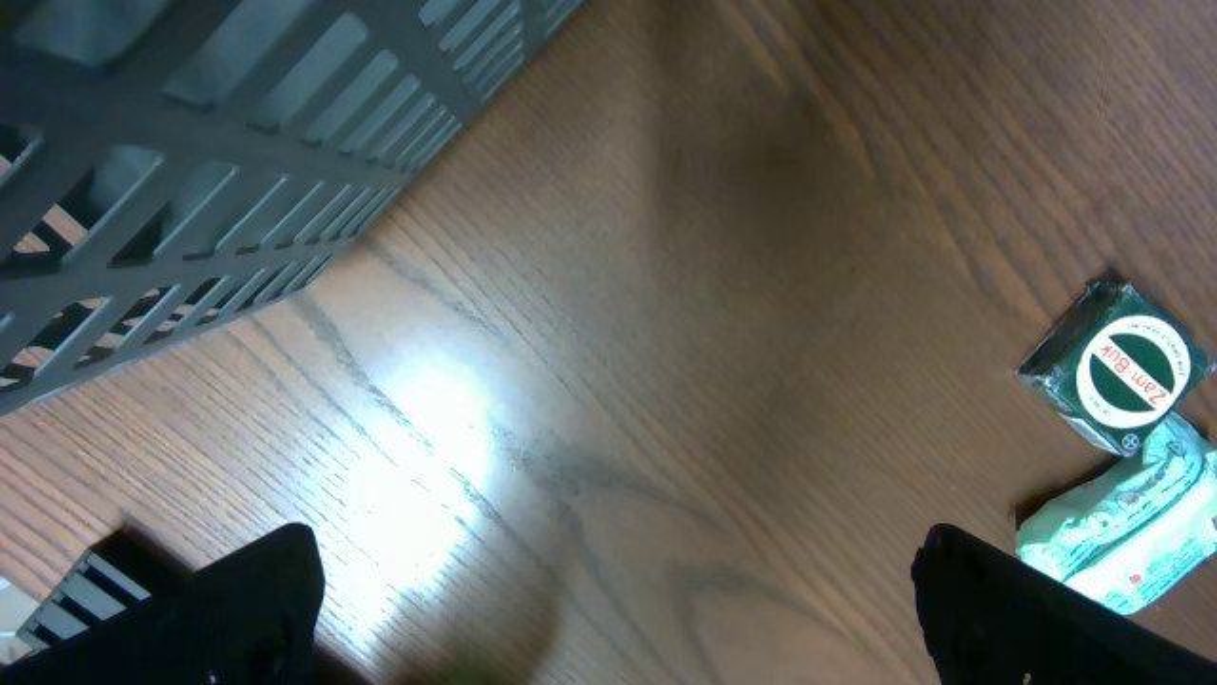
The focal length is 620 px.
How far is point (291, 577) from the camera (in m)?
0.09
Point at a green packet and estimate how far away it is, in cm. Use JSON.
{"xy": [1117, 362], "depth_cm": 29.7}
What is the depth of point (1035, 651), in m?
0.07
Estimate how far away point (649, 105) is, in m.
0.29
